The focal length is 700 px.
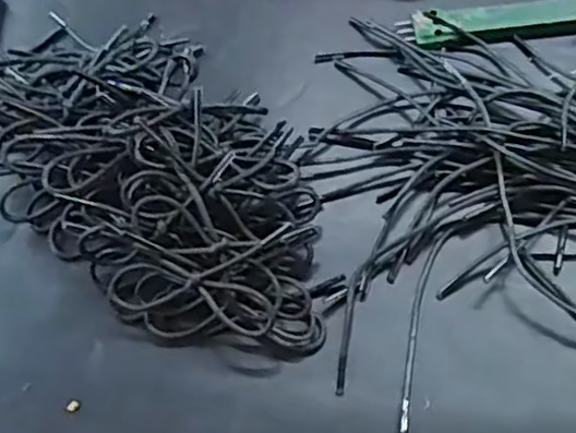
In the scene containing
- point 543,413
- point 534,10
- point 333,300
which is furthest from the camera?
point 534,10

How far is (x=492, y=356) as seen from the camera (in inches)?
11.62

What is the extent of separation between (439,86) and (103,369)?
21.0 centimetres

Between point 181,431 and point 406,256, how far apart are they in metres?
0.121

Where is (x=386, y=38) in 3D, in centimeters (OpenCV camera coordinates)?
(5.3, -9.4, 36.7)

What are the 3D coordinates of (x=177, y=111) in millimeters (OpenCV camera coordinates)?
(-48, -46, 312)

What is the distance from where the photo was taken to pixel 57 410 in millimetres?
301

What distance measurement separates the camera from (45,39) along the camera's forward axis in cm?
38.5

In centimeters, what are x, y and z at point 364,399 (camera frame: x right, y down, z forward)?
(3.2, 7.5, 29.1)

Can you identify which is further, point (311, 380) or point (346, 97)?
point (346, 97)

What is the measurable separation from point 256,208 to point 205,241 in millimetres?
29

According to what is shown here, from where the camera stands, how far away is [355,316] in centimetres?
30.9

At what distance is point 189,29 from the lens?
38.6cm

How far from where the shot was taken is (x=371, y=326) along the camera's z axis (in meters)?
0.307

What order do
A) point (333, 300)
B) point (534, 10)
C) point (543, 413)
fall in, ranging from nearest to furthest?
1. point (543, 413)
2. point (333, 300)
3. point (534, 10)

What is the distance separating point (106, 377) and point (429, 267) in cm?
14.7

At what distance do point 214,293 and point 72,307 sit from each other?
0.227 feet

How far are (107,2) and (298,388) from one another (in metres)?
0.242

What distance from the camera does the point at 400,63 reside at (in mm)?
370

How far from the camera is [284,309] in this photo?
1.017 feet

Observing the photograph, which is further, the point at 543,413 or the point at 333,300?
the point at 333,300

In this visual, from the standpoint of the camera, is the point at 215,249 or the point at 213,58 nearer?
the point at 215,249

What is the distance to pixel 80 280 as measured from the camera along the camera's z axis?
327 millimetres
